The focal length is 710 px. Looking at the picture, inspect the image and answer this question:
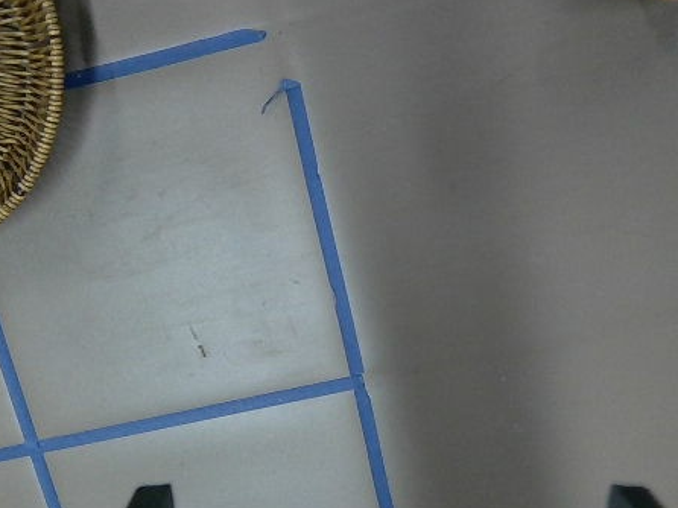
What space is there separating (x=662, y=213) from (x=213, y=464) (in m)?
0.347

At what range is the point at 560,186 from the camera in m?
0.456

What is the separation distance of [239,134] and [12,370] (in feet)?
0.754

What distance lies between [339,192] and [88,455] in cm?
26.0

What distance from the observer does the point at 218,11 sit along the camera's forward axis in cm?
43.7

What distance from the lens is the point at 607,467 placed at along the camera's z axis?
0.497 metres

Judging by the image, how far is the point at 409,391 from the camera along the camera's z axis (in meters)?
0.487

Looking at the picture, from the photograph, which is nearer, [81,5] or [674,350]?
[81,5]

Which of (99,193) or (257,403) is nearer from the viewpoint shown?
(99,193)

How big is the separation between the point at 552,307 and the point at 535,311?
1.1 centimetres

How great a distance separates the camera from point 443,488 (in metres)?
0.502

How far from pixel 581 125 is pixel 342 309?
0.628 ft

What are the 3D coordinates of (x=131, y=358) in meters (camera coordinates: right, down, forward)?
(-0.143, 0.072, 0.485)

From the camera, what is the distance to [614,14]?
1.425 ft

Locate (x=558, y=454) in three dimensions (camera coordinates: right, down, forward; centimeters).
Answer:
(15.3, 14.0, 49.5)

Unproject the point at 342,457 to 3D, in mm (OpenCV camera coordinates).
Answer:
(3, 143, 498)

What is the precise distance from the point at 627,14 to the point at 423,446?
308 millimetres

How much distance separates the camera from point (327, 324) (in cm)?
47.8

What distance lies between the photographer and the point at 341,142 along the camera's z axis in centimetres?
45.3

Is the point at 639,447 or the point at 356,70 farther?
the point at 639,447

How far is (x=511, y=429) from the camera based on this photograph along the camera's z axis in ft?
1.614
